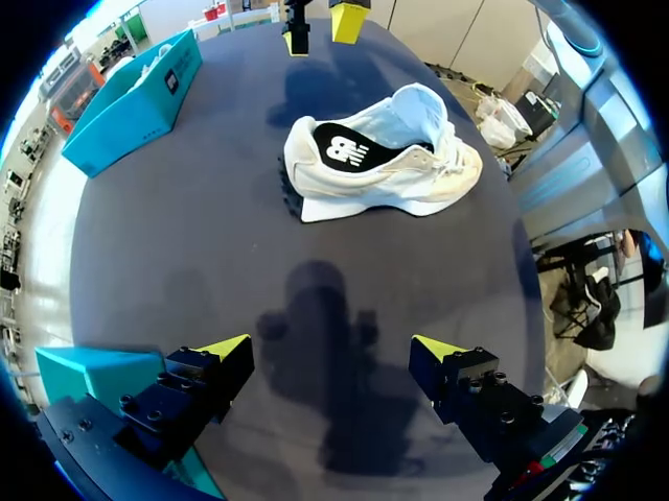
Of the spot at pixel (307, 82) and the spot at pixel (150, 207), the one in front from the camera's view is the spot at pixel (150, 207).
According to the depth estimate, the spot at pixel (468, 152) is 24 centimetres from the camera.
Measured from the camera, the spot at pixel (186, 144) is 29 centimetres away.
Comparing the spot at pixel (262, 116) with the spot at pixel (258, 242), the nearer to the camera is the spot at pixel (258, 242).
